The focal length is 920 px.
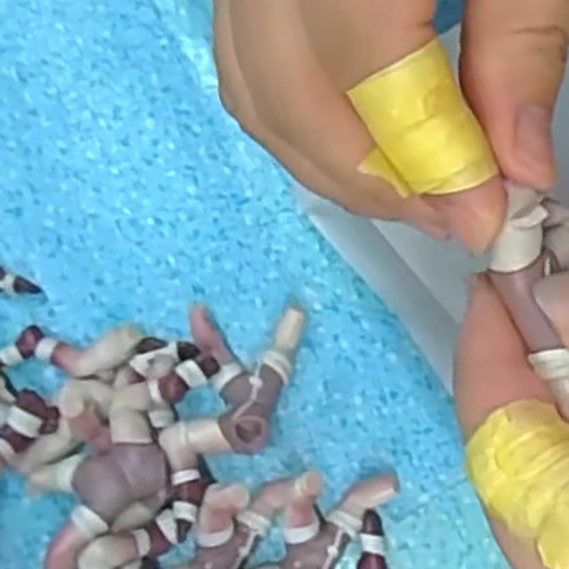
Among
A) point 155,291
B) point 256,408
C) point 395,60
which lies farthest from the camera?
point 155,291

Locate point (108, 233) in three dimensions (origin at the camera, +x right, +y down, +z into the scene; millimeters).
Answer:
(-46, -14, 246)

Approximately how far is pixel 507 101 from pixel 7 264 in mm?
145

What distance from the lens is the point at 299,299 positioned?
23.9 cm

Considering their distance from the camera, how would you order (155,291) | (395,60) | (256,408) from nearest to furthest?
(395,60)
(256,408)
(155,291)

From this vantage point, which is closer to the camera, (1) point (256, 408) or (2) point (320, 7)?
(2) point (320, 7)

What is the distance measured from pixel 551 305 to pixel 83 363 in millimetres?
124

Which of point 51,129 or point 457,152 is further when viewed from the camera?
point 51,129

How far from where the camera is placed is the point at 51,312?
24.3cm

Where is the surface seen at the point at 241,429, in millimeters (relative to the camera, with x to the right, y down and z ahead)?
(-10, 34, 219)

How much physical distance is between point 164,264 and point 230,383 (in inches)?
1.51

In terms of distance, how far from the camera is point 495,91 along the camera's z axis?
15.7cm

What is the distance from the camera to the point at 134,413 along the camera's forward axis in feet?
0.719

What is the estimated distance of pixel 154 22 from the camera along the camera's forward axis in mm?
257

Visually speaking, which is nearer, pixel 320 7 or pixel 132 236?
pixel 320 7

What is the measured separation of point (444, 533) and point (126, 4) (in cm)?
16.6

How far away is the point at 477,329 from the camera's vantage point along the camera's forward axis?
6.21 inches

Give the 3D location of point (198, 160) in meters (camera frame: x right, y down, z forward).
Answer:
(-0.023, -0.033, 0.248)

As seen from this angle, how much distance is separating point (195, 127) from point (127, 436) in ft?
0.280

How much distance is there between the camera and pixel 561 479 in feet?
0.440

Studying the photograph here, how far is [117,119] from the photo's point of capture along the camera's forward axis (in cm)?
25.2

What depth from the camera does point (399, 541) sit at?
22.5 centimetres

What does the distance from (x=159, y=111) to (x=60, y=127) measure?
27 mm
